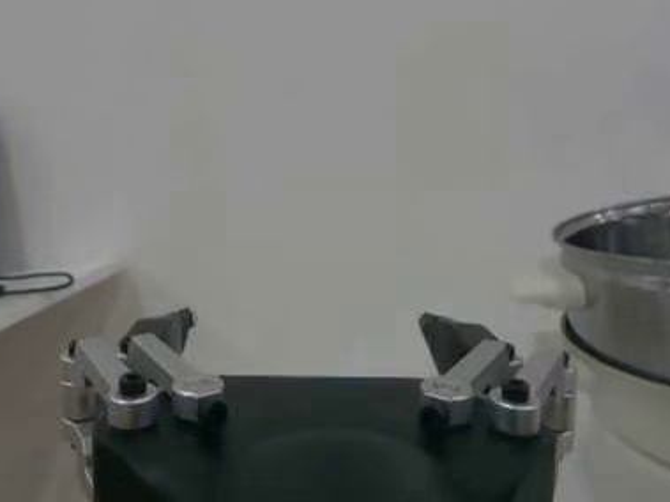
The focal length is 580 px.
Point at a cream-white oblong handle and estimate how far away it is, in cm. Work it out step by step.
Position in the image: (548, 289)
Opposite edges: (516, 277), (585, 290)
Apparent size = √((585 − 516)² + (290 − 277)²) = 70 px
True size ≈ 4.7 cm
Depth = focal length × true size ÷ apparent size = 580 × 4.7 ÷ 70 = 38.9 cm
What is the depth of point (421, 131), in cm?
73.3
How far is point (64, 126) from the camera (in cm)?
84.1
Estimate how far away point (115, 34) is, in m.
0.82
